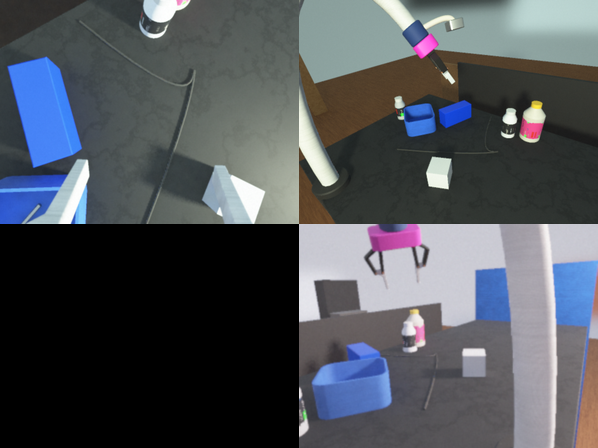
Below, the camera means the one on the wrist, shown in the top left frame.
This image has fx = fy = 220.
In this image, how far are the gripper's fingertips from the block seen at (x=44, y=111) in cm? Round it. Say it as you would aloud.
twenty centimetres
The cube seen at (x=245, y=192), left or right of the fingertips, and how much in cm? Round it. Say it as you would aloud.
thirteen centimetres to the right
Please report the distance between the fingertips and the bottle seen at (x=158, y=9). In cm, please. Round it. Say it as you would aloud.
twenty-three centimetres
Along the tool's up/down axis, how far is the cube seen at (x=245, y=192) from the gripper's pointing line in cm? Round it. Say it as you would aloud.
sixteen centimetres down
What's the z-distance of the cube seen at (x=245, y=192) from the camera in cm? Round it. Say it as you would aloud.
thirty centimetres
